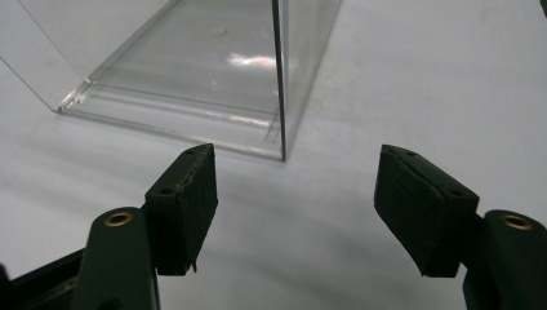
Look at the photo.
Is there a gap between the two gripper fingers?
Yes, the two fingers are held apart with open space between them.

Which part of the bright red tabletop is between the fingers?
The tabletop isn't red; it is a whitish-grey surface, and a bare patch of it shows between the fingers.

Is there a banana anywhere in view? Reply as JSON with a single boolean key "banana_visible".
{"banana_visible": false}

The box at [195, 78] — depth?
Depth: 19.7 centimetres.

